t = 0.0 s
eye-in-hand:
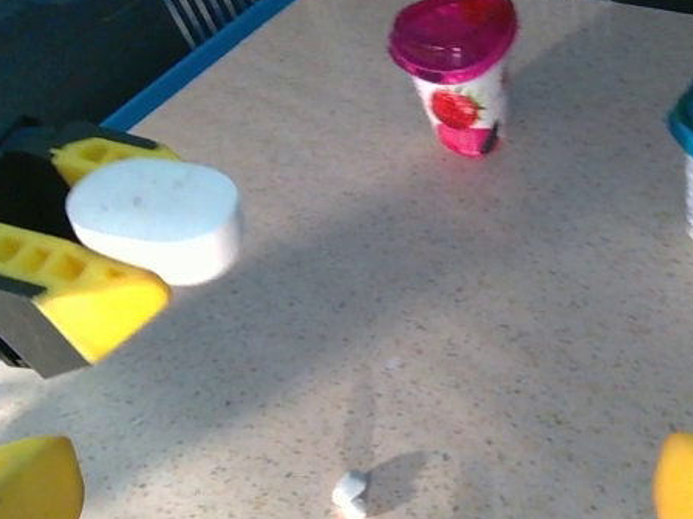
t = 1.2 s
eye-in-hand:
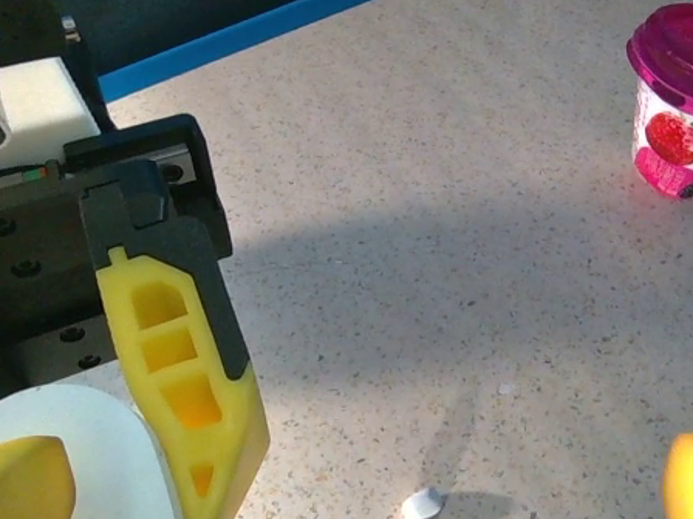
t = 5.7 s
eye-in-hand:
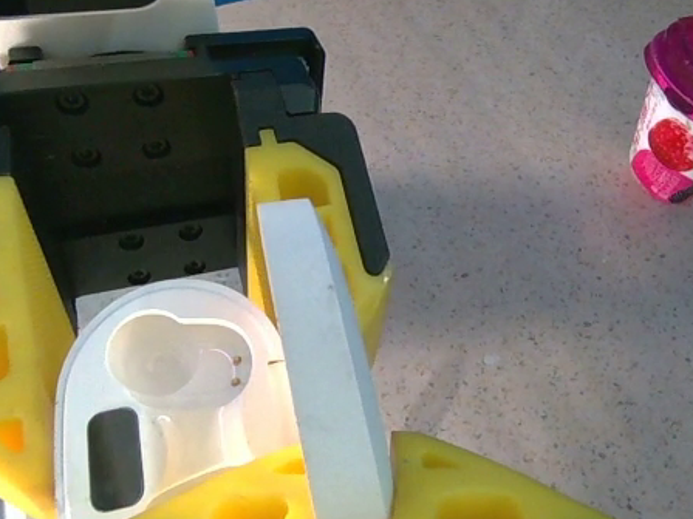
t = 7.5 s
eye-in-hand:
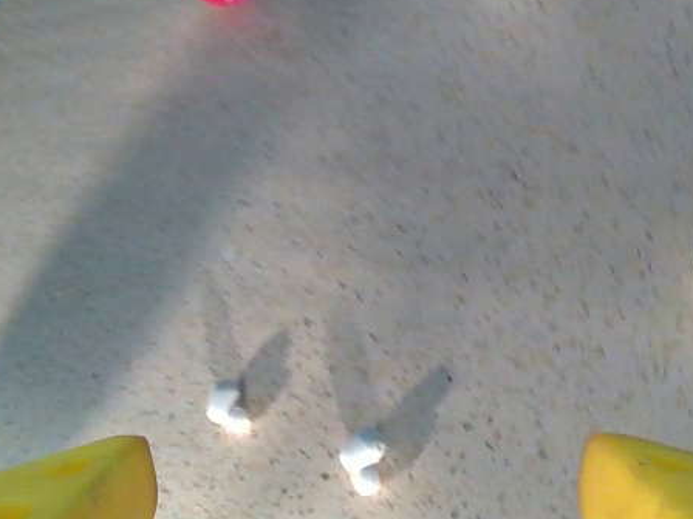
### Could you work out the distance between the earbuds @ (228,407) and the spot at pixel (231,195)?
129 millimetres

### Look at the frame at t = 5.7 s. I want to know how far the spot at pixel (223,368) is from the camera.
104 millimetres

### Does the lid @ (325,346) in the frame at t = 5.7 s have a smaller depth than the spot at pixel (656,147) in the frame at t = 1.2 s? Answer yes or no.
Yes

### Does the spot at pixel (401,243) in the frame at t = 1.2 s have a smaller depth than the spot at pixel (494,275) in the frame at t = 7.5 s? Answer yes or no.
No

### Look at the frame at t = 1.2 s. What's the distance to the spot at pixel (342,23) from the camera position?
639 millimetres

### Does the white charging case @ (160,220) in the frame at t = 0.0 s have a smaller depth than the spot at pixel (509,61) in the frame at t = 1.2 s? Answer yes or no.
Yes

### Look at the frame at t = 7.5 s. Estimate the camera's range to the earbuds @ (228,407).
302 millimetres

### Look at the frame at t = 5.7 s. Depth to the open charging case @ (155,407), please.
99 millimetres

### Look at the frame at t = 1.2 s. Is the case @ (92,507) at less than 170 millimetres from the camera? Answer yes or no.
Yes

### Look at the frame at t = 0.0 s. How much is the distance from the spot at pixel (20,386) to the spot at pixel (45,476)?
467 millimetres

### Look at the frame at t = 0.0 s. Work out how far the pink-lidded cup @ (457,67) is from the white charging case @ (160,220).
284 millimetres

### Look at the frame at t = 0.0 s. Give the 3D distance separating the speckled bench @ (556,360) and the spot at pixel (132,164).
272 millimetres

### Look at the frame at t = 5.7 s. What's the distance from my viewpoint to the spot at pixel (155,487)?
94 millimetres

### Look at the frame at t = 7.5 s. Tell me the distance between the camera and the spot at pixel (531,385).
244 millimetres

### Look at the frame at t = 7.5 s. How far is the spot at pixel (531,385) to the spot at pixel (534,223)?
70 millimetres

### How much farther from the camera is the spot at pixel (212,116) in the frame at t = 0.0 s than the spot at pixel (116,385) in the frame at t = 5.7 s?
559 millimetres

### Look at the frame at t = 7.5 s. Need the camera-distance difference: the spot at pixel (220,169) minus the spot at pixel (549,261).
122 millimetres

